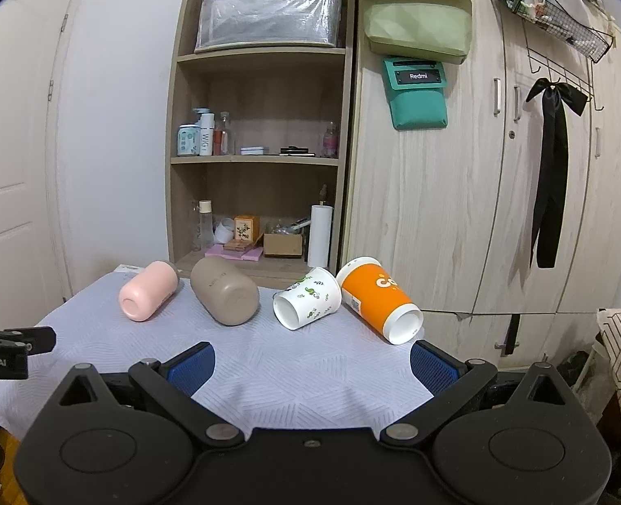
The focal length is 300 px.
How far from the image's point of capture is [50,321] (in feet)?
1.131

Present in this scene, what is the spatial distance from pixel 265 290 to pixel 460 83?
26.01 inches

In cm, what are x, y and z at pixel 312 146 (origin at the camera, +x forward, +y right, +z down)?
(99.4, 0.6, -36.0)

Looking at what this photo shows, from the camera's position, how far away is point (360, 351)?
1.232ft

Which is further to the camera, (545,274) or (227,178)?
(227,178)

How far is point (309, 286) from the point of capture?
418 mm

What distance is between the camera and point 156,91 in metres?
1.010

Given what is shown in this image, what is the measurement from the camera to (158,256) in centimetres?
123.2

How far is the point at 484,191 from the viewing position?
0.670 meters

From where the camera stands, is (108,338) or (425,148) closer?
(108,338)

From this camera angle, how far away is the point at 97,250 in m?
1.233

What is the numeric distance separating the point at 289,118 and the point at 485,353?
3.307 feet

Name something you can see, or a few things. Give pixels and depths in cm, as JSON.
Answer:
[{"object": "orange paper cup", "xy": [379, 303], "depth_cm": 40.6}, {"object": "white paper cup", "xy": [308, 299], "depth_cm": 40.6}]

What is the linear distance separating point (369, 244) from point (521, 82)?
628 millimetres

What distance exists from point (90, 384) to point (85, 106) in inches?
61.28

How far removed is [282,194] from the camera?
1049 millimetres

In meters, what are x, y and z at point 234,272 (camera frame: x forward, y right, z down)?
(0.409, -0.104, 0.027)

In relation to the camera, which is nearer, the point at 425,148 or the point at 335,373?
the point at 335,373
